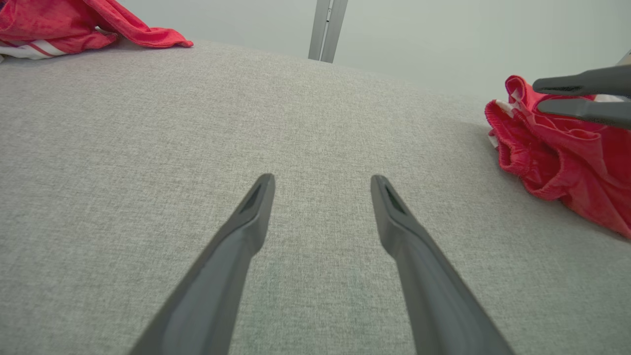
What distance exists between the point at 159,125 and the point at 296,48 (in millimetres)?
572

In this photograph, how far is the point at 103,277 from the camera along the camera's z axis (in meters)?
0.120

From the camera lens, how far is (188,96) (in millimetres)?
230

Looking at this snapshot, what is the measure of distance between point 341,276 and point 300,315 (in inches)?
1.26

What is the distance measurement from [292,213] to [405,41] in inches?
27.56

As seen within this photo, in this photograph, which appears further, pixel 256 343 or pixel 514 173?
pixel 514 173

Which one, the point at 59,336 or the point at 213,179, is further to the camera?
the point at 213,179

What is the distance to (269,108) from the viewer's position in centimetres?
24.0

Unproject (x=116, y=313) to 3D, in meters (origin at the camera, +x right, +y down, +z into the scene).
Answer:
(-0.098, 0.071, 0.113)

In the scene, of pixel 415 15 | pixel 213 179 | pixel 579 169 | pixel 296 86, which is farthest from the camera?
pixel 415 15

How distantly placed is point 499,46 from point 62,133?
0.969 meters

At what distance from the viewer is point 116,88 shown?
0.221 meters

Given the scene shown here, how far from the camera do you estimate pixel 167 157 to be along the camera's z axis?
176 mm

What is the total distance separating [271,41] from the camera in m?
0.658

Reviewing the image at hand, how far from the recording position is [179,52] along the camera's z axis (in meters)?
0.303

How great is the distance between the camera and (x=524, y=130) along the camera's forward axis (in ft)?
0.727

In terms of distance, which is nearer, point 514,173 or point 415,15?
point 514,173

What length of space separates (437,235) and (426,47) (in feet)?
2.280

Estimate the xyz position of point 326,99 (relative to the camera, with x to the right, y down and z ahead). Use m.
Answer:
(0.013, -0.080, 0.275)

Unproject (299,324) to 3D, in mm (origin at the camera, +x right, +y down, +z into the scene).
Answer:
(-8, 82, 124)

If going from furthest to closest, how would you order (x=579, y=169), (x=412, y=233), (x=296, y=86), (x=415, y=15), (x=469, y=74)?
1. (x=469, y=74)
2. (x=415, y=15)
3. (x=296, y=86)
4. (x=579, y=169)
5. (x=412, y=233)

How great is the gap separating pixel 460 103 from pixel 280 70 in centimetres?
26.8

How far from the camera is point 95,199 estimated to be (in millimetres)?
145
